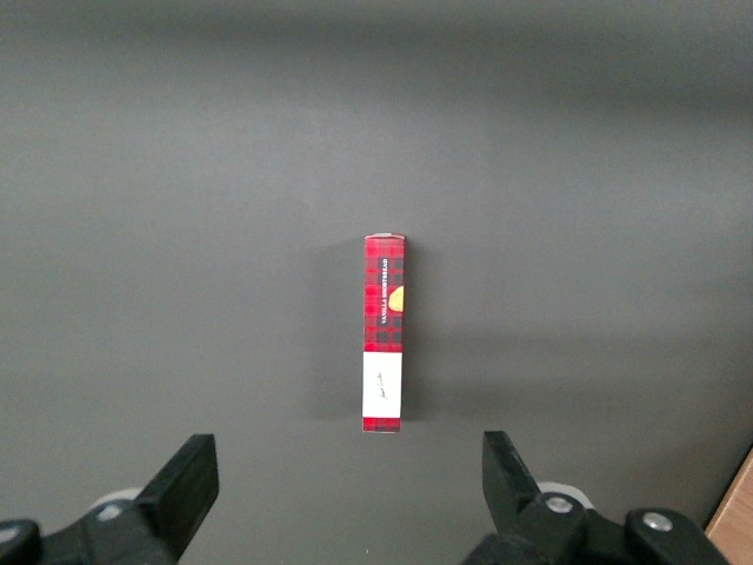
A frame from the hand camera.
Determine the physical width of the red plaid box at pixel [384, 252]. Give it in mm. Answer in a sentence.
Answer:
The width across the red plaid box at pixel [384, 252] works out to 42 millimeters.
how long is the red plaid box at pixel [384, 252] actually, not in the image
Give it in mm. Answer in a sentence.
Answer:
The overall length of the red plaid box at pixel [384, 252] works out to 226 millimeters.
